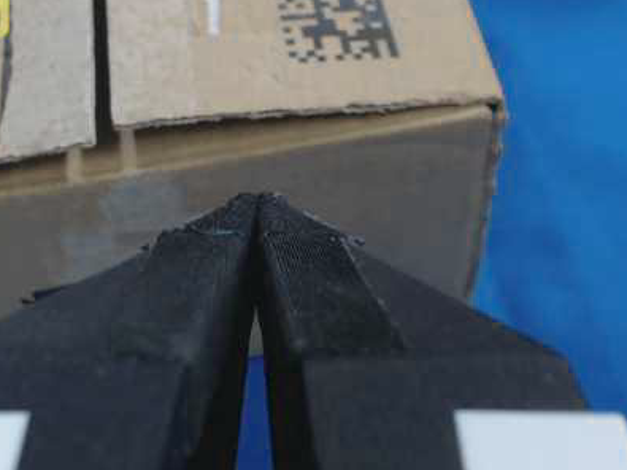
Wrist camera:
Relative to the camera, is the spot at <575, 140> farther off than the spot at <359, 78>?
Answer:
Yes.
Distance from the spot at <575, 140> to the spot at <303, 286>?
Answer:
Approximately 31.2 cm.
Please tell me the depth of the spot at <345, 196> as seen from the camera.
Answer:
Approximately 26.7 cm.
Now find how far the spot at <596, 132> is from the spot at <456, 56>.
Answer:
Approximately 15.4 cm.
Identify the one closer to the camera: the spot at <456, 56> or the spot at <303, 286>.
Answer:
The spot at <303, 286>.
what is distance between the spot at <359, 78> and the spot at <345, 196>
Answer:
Approximately 3.3 cm.
